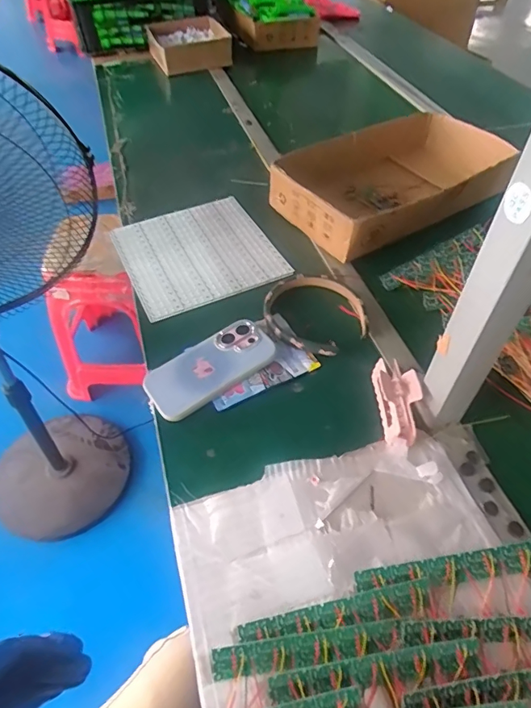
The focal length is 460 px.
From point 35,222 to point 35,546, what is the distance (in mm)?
854

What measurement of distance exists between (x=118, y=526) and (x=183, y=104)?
41.50 inches

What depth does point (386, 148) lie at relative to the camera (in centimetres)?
92.5

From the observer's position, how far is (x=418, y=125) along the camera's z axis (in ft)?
3.06

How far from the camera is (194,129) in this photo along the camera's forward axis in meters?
1.06

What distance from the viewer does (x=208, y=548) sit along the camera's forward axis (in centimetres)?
45.6

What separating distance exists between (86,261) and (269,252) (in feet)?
1.77

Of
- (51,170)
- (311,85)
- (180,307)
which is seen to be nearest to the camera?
(51,170)

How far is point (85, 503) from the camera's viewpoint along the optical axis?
119.2cm

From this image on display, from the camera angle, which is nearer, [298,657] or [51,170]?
[298,657]

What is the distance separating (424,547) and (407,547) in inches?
0.66

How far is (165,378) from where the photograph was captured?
577 mm

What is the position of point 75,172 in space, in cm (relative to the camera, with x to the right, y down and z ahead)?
(-23.0, -22.1, 56.2)

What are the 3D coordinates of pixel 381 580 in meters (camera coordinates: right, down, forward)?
(0.105, 0.205, 0.420)

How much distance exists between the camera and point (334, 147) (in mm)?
836

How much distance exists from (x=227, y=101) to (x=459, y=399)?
2.956ft

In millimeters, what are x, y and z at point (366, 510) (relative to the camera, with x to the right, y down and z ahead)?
(103, 160, 473)

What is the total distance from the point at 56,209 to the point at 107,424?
82.7 cm

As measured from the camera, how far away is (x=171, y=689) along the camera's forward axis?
1.658ft

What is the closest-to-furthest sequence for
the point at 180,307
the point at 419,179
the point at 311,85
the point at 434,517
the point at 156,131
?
the point at 434,517
the point at 180,307
the point at 419,179
the point at 156,131
the point at 311,85

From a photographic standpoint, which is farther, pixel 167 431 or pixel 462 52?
pixel 462 52

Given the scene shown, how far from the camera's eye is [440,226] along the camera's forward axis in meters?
0.80

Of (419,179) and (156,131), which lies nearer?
(419,179)
